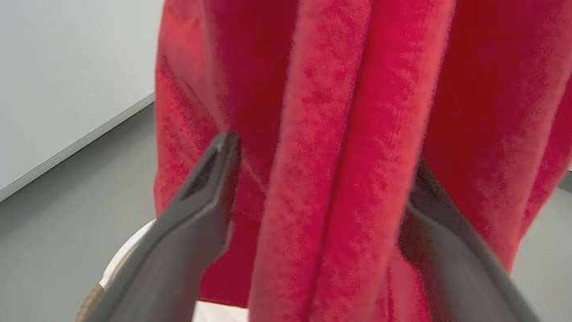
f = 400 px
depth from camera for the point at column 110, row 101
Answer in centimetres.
About 61.9 centimetres
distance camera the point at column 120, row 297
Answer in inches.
About 2.7 inches
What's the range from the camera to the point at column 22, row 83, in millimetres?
About 496 millimetres
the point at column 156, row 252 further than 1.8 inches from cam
Yep
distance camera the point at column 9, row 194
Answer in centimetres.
About 56.2 centimetres
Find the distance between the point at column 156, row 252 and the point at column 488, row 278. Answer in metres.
About 0.059 metres
